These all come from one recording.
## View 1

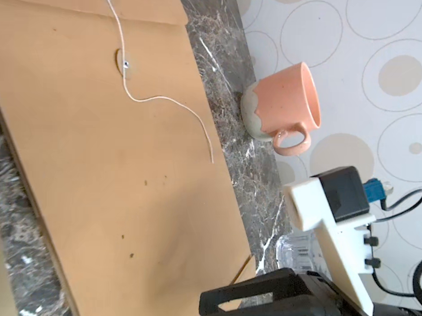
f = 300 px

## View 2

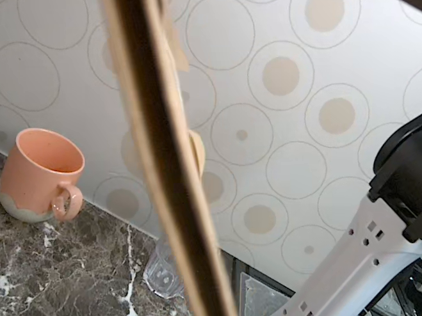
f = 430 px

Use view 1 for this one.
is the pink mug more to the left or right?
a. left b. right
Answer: b
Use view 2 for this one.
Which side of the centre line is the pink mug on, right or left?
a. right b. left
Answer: b
